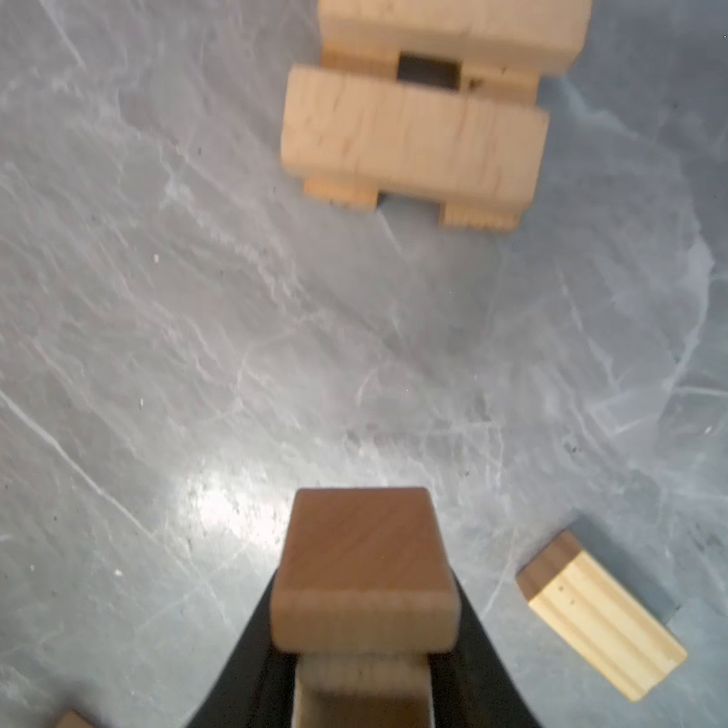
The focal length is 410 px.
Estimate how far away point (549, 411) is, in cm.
15.7
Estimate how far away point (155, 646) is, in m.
0.175
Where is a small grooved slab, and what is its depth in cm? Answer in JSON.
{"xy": [603, 629], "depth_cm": 15.4}
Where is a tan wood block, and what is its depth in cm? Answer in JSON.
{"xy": [366, 568], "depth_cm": 6.9}
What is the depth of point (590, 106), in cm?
14.2
